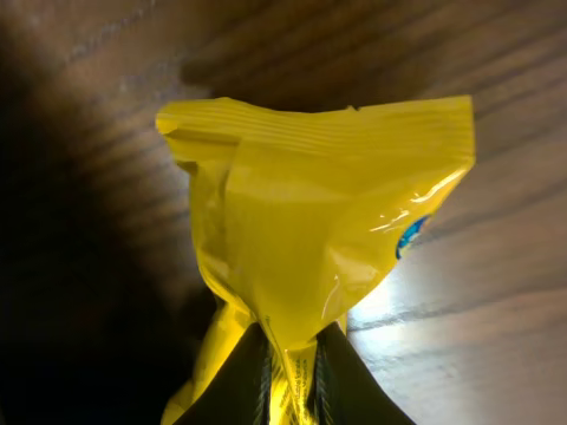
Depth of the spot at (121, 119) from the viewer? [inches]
3.8 inches from the camera.
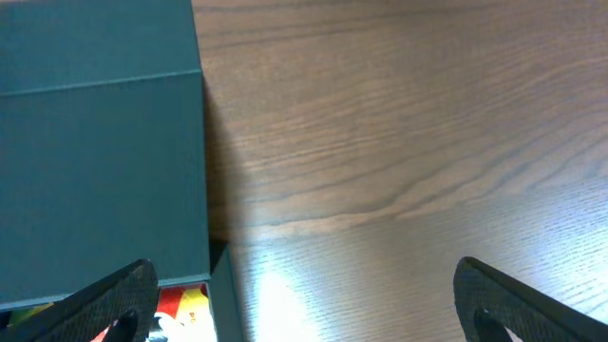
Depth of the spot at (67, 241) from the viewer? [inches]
8.8 inches from the camera.
